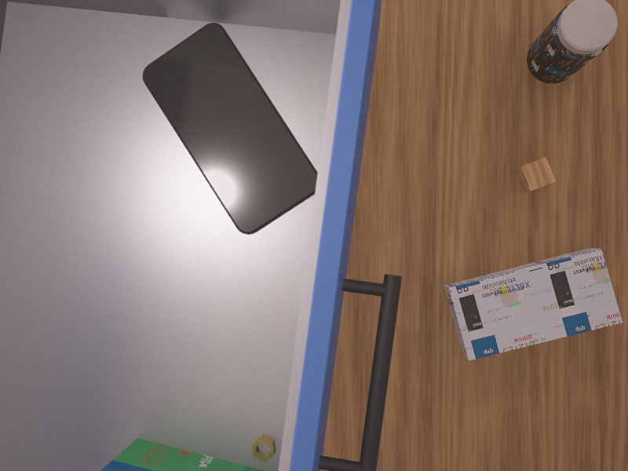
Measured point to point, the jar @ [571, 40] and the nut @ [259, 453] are 54 cm apart.
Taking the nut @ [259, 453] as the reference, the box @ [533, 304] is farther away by 28 cm.
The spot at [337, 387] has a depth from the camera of 75 cm.
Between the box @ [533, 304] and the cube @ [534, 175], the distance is 16 cm.
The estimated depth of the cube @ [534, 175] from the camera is 70 cm.
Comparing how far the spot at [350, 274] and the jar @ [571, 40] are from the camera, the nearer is the jar @ [571, 40].
